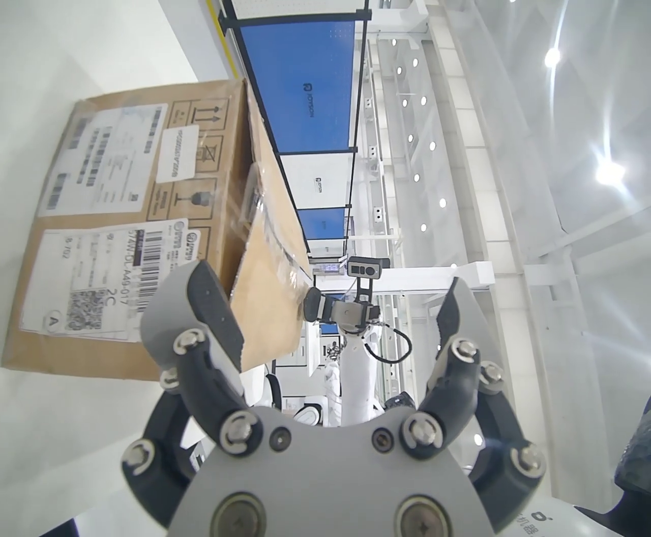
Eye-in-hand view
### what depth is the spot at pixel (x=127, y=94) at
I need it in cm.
19.6

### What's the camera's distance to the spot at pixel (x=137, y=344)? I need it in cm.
14.4

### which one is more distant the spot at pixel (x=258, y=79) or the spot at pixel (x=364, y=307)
spot at pixel (x=258, y=79)

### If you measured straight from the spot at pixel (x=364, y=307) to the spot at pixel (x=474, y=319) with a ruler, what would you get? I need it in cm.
35.4

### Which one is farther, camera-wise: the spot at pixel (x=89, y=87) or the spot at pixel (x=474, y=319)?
spot at pixel (x=89, y=87)

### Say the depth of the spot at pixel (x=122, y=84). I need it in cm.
25.2

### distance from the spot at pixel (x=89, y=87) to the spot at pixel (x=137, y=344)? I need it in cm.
26.0

